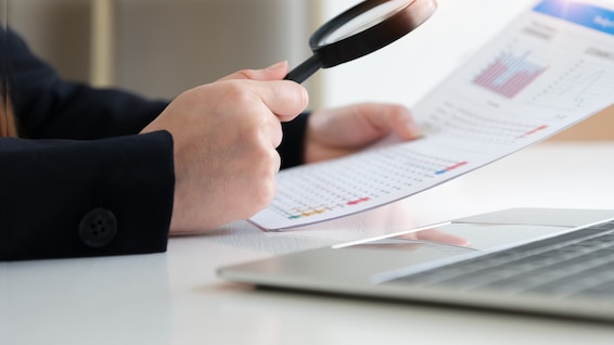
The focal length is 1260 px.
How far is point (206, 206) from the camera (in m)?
0.649
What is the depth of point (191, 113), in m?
0.652
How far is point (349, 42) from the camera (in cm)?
69.6
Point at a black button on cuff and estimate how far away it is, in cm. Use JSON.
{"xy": [98, 228], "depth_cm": 60.6}
